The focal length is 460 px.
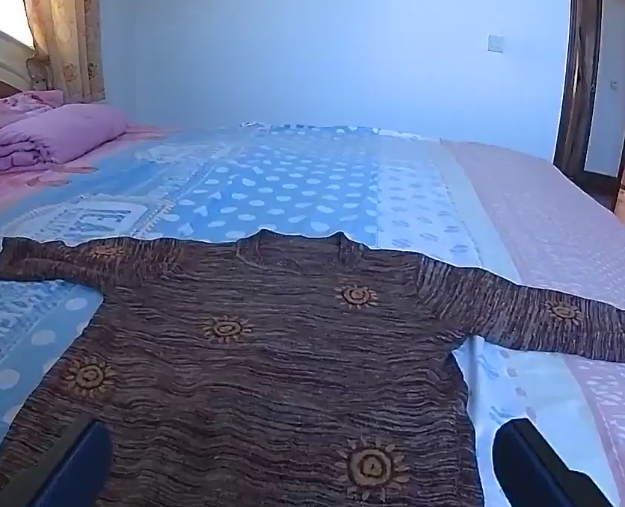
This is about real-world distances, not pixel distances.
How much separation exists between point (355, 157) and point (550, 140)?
1731mm

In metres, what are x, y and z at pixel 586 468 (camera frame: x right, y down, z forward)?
(0.227, 0.171, 0.298)

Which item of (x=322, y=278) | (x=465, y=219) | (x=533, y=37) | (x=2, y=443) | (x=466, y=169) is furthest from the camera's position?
(x=533, y=37)

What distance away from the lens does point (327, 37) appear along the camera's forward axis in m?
2.26

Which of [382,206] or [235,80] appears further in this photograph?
[235,80]

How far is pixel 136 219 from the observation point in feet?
2.46

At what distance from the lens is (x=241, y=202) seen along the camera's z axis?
84.7 cm

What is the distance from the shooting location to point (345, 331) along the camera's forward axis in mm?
463

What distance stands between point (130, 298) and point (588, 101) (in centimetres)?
434.9

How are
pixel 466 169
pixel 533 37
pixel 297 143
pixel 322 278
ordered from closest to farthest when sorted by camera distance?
pixel 322 278
pixel 466 169
pixel 297 143
pixel 533 37

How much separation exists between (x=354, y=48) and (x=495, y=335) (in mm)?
2157

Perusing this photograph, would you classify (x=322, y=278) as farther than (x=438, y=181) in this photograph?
No

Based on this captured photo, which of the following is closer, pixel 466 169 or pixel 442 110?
pixel 466 169

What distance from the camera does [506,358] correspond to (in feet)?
1.42

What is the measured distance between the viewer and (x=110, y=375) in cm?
38.4

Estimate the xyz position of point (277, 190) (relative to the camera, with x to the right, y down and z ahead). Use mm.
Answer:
(-70, -128, 921)

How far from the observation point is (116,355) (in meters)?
0.42

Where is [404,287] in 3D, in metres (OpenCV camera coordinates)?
(0.112, 0.041, 0.550)

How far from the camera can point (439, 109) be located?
2338mm

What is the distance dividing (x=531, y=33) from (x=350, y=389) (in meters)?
2.46

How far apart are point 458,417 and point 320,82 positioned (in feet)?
7.44

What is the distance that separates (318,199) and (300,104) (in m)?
1.71

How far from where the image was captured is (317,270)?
1.936ft
